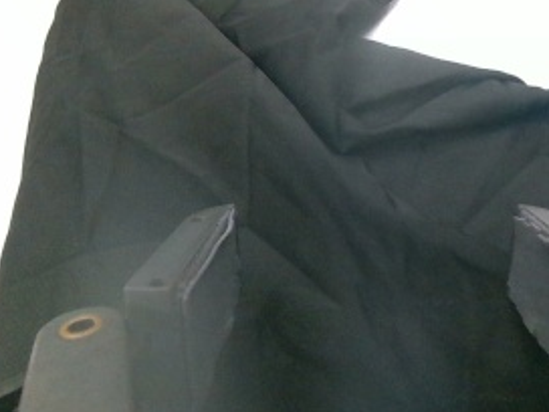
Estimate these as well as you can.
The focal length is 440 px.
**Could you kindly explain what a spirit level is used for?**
A spirit level is used to check whether a surface is perfectly horizontal or vertical.

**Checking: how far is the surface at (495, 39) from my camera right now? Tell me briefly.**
Looks like 172mm.

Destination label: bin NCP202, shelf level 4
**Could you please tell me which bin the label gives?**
Bin NCP202

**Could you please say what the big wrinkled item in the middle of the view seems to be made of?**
It seems to be made of a dark woven fabric.

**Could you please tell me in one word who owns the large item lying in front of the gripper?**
Unknown

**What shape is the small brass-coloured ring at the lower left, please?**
Round, like a ring

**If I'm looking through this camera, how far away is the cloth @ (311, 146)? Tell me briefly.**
Somewhere near 142mm.

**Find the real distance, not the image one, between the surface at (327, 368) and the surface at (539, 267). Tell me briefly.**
It comes to 53mm.

